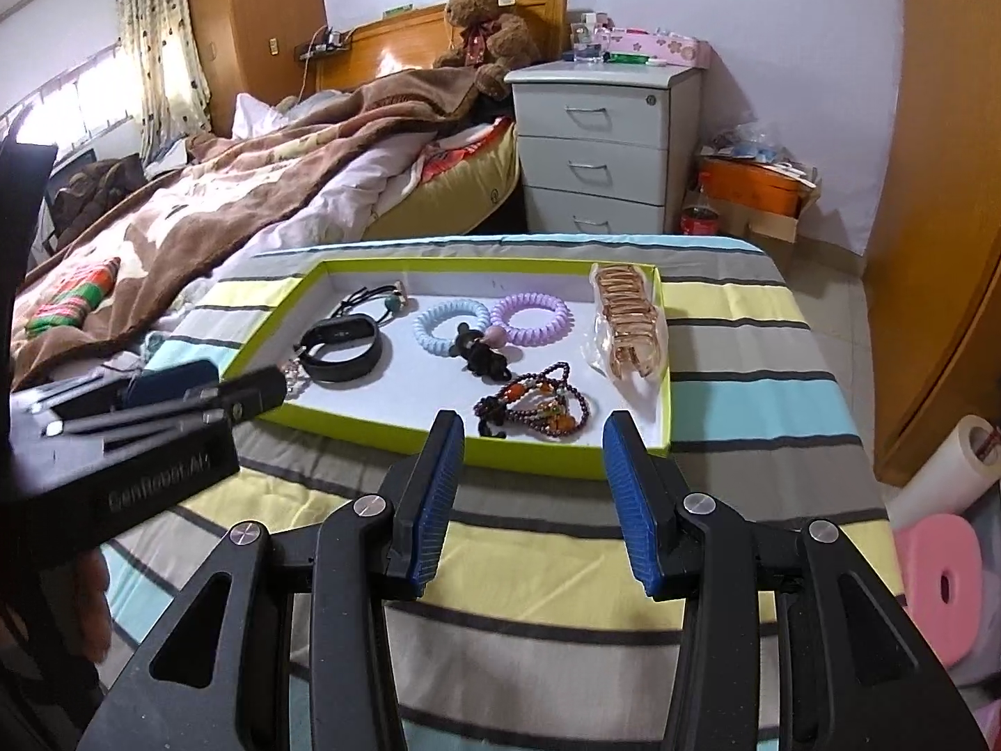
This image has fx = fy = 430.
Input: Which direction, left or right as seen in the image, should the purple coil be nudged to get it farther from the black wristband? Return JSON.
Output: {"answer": "right"}
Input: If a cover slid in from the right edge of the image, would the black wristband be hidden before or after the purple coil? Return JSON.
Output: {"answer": "after"}
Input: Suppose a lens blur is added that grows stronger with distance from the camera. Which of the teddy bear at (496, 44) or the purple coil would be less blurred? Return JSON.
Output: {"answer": "the purple coil"}
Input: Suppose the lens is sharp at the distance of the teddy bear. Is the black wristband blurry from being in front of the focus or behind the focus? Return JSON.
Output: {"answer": "in front of the focus"}
